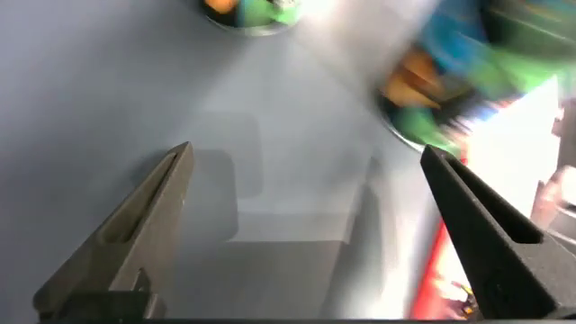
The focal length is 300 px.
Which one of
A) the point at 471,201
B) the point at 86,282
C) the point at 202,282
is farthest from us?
the point at 202,282

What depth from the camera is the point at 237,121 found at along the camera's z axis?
151 millimetres

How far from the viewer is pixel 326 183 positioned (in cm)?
14.7

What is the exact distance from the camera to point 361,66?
0.173 m

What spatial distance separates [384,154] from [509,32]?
0.075 m

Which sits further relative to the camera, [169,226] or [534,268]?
[169,226]

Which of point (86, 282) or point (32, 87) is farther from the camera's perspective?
point (32, 87)

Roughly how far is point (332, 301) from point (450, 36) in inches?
4.75

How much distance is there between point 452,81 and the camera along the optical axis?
0.121 meters

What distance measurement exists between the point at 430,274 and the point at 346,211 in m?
0.048

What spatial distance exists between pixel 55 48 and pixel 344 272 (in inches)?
7.27

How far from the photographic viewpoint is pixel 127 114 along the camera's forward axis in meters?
0.144

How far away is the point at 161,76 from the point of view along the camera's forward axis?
15.4 centimetres

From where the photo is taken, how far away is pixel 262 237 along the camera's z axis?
0.134 metres

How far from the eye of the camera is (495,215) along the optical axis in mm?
89

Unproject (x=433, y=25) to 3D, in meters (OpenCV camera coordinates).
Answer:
(0.062, -0.060, 0.123)

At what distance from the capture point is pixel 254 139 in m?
0.149

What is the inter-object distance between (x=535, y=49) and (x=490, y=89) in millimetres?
20

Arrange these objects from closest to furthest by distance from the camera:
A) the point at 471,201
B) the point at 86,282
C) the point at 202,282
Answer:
the point at 86,282
the point at 471,201
the point at 202,282

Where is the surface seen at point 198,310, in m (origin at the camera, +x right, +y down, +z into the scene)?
(-0.037, 0.059, 0.121)

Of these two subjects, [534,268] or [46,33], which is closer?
[534,268]

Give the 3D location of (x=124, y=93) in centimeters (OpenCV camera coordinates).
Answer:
(-8.3, -3.7, 14.8)

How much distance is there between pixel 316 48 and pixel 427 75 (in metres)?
0.068
